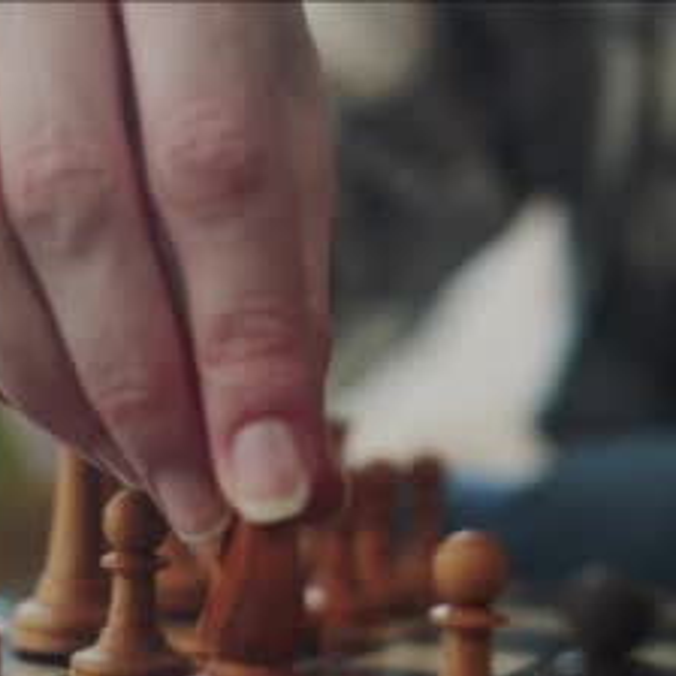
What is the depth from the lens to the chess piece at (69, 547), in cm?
72.0
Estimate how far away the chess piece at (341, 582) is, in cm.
76.3
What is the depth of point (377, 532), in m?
0.792
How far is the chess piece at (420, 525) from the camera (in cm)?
82.6
